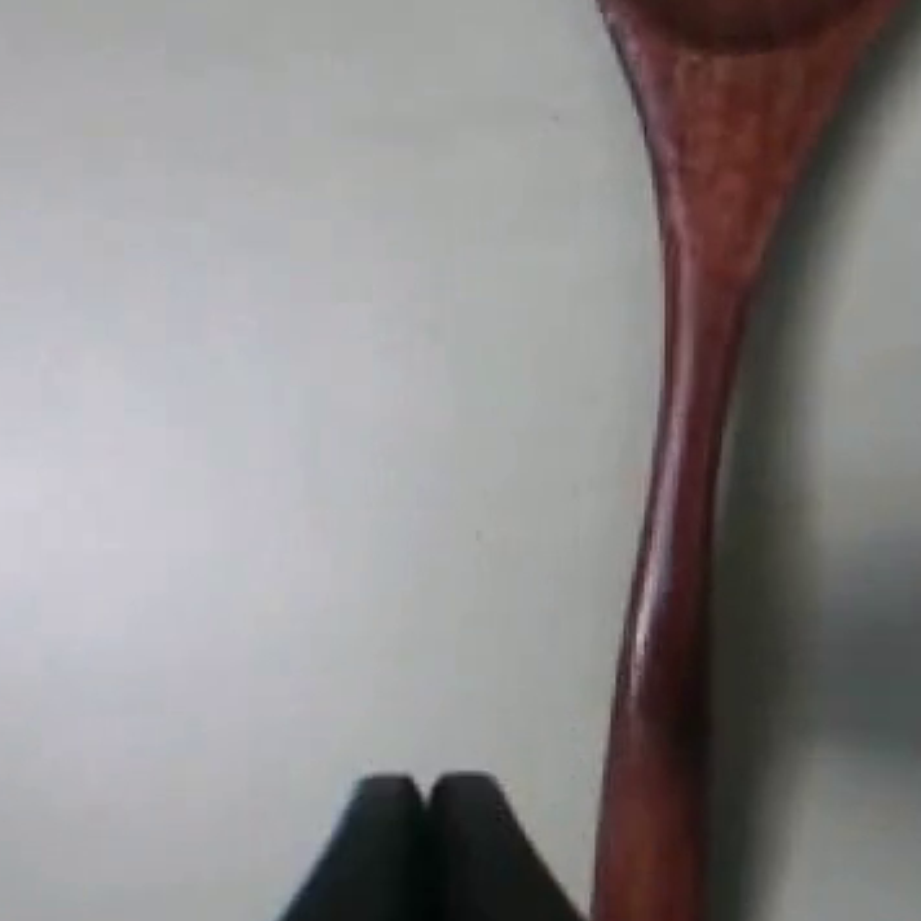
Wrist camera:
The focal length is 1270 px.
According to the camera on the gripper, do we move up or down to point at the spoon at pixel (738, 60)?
up
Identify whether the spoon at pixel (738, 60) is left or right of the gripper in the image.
right
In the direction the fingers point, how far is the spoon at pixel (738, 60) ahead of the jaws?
4.1 centimetres
